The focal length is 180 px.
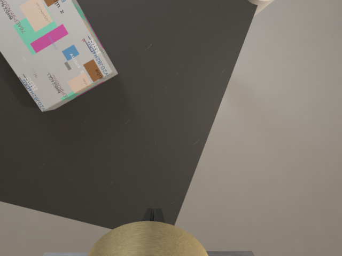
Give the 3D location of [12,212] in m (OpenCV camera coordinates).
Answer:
(-1.224, 0.654, 1.401)

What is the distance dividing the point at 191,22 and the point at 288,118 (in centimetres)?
121.9

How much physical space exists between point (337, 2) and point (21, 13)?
5.383 ft

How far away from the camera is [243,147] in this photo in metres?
1.325

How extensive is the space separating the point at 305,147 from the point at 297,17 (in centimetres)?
88.4

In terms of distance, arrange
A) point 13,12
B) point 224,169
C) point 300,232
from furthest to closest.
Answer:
point 300,232 → point 224,169 → point 13,12

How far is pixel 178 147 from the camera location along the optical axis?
0.427 m

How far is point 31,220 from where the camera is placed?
142.0cm

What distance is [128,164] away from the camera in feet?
1.422

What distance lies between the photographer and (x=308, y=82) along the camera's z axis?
1233 mm

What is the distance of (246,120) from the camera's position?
4.201 feet

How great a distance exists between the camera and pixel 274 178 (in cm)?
138.6

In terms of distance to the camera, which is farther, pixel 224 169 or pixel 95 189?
pixel 224 169

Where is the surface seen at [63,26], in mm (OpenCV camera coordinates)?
(-195, -183, 327)

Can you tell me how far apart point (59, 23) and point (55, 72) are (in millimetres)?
86

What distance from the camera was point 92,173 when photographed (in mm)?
436

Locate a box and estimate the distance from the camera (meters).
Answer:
(52,49), 0.335 meters

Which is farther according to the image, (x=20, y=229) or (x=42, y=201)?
(x=20, y=229)
